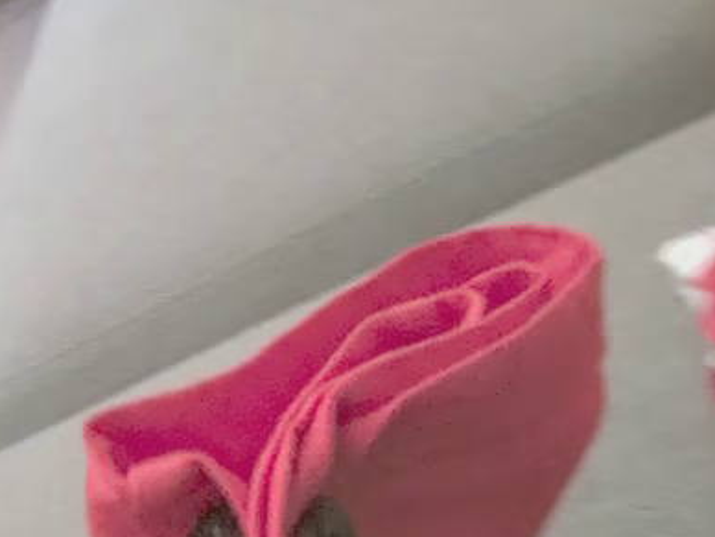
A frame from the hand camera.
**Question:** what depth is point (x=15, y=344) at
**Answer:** 54.6 cm

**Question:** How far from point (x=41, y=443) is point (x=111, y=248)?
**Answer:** 18.9 cm

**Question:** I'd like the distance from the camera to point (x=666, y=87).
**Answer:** 51.9 cm

